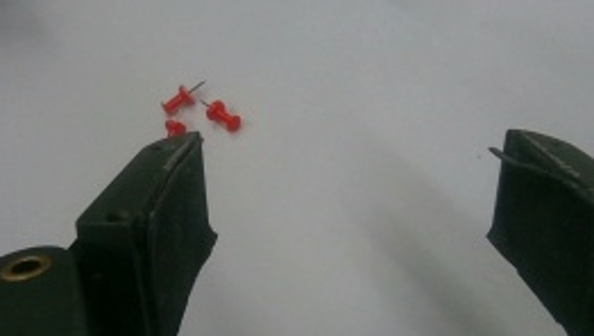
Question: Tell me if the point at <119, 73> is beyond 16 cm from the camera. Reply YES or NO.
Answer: YES

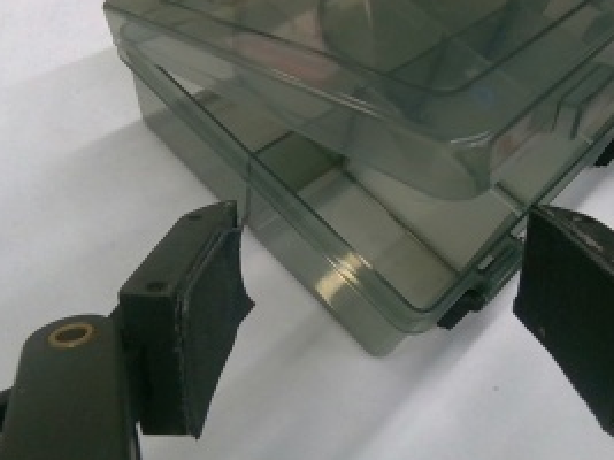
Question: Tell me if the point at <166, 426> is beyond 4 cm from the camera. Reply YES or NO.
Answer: YES

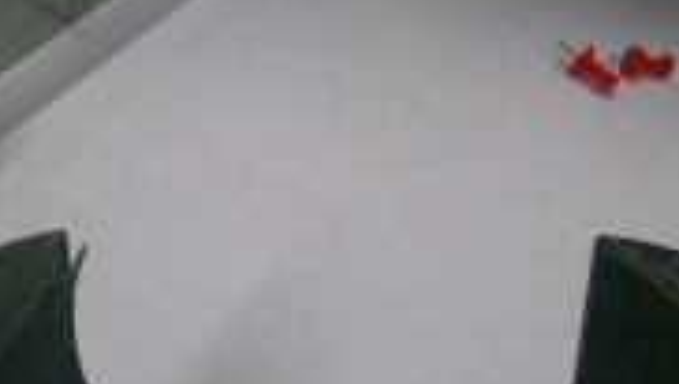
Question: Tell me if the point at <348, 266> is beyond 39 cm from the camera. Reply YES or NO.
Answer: NO

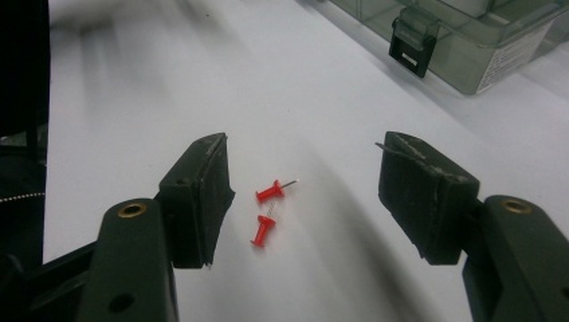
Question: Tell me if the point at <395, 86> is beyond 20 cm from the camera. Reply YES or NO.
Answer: NO

